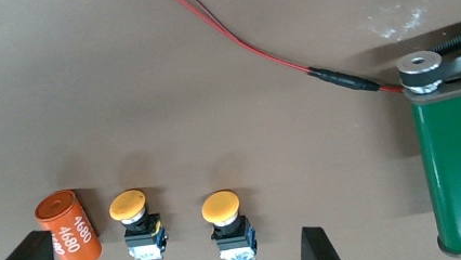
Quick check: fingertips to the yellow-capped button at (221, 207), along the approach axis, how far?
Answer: Approximately 24.4 centimeters.
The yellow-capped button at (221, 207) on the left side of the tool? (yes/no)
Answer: No.
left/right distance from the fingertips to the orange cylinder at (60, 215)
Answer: 14.2 centimeters to the left, roughly.
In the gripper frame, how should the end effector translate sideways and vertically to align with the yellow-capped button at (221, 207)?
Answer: The gripper should go 2.4 centimeters to the right and 8.6 centimeters down.
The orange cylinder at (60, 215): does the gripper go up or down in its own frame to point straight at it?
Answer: In the tool frame, pointing straight at the orange cylinder at (60, 215) requires the gripper to move down.
